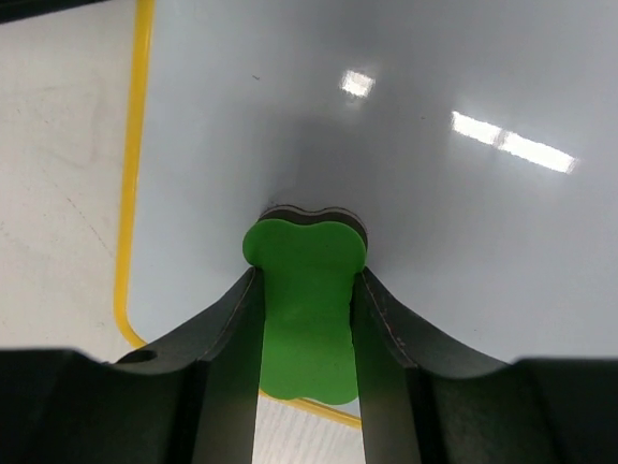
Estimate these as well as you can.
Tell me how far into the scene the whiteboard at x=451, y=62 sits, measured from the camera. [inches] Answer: Around 5.0 inches.
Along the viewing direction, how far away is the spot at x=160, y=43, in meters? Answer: It's 0.141 meters away.
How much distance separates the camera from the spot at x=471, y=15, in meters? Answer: I'd say 0.122 meters.
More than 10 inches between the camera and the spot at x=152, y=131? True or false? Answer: False.
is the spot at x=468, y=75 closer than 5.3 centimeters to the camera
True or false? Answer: False.
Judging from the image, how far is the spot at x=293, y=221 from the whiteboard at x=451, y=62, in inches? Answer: It comes to 2.8 inches.
